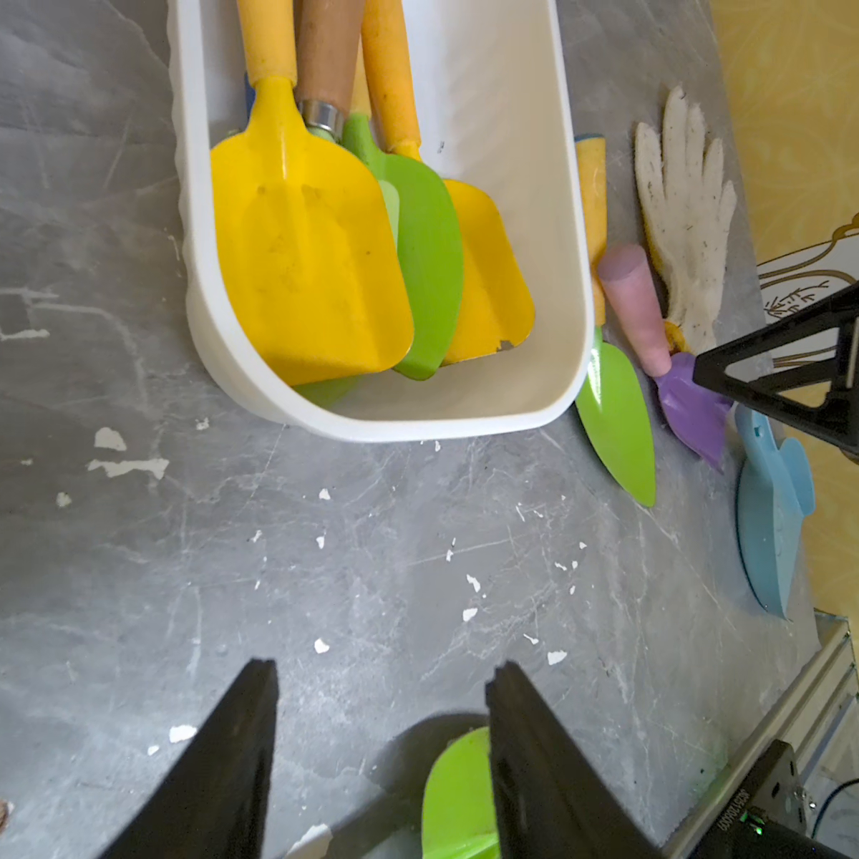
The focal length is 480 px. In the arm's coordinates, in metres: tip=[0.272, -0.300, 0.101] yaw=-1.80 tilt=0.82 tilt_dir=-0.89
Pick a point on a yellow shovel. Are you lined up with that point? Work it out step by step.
Yellow shovel: at (306, 240)
Where the gripper would land if lowered straight down: (226, 599)
Error right in the picture ~ 0.016 m
Error up in the picture ~ 0.123 m
Picture right, in the arm's axes = (cos(yaw), sin(yaw)) = (cos(-1.80), sin(-1.80)) = (-0.227, -0.974)
Picture up, in the arm's axes = (-sin(yaw), cos(yaw)) = (0.974, -0.227)
Move = error right * picture right + error up * picture up = 0.016 * (-0.227, -0.974) + 0.123 * (0.974, -0.227) = (0.116, -0.044) m
New position = tip + move = (0.272, -0.300) + (0.116, -0.044) = (0.388, -0.344) m
Distance to move = sqrt(0.116**2 + (-0.044)**2) = 0.124 m
Lined up (within 0.02 m)? 0.124 >= 0.02, so no
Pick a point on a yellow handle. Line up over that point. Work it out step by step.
Yellow handle: at (381, 28)
Where the gripper would land if lowered straight down: (226, 599)
Error right in the picture ~ 0.051 m
Error up in the picture ~ 0.226 m
Picture right, in the arm's axes = (cos(yaw), sin(yaw)) = (cos(-1.80), sin(-1.80)) = (-0.227, -0.974)
Picture up, in the arm's axes = (-sin(yaw), cos(yaw)) = (0.974, -0.227)
Move = error right * picture right + error up * picture up = 0.051 * (-0.227, -0.974) + 0.226 * (0.974, -0.227) = (0.209, -0.101) m
New position = tip + move = (0.272, -0.300) + (0.209, -0.101) = (0.481, -0.401) m
Distance to move = sqrt(0.209**2 + (-0.101)**2) = 0.232 m
Lined up before the move (within 0.02 m)? 0.232 >= 0.02, so no
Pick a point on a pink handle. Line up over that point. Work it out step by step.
Pink handle: at (620, 270)
Where the gripper would land if lowered straight down: (226, 599)
Error right in the picture ~ 0.202 m
Error up in the picture ~ 0.150 m
Picture right, in the arm's axes = (cos(yaw), sin(yaw)) = (cos(-1.80), sin(-1.80)) = (-0.227, -0.974)
Picture up, in the arm's axes = (-sin(yaw), cos(yaw)) = (0.974, -0.227)
Move = error right * picture right + error up * picture up = 0.202 * (-0.227, -0.974) + 0.150 * (0.974, -0.227) = (0.100, -0.231) m
New position = tip + move = (0.272, -0.300) + (0.100, -0.231) = (0.372, -0.531) m
Distance to move = sqrt(0.100**2 + (-0.231)**2) = 0.252 m
Lined up before the move (within 0.02 m)? 0.252 >= 0.02, so no
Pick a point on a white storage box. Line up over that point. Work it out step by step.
White storage box: at (487, 46)
Where the gripper would land if lowered straight down: (226, 599)
Error right in the picture ~ 0.108 m
Error up in the picture ~ 0.240 m
Picture right, in the arm's axes = (cos(yaw), sin(yaw)) = (cos(-1.80), sin(-1.80)) = (-0.227, -0.974)
Picture up, in the arm's axes = (-sin(yaw), cos(yaw)) = (0.974, -0.227)
Move = error right * picture right + error up * picture up = 0.108 * (-0.227, -0.974) + 0.240 * (0.974, -0.227) = (0.209, -0.160) m
New position = tip + move = (0.272, -0.300) + (0.209, -0.160) = (0.481, -0.460) m
Distance to move = sqrt(0.209**2 + (-0.160)**2) = 0.263 m
Lined up before the move (within 0.02 m)? 0.263 >= 0.02, so no
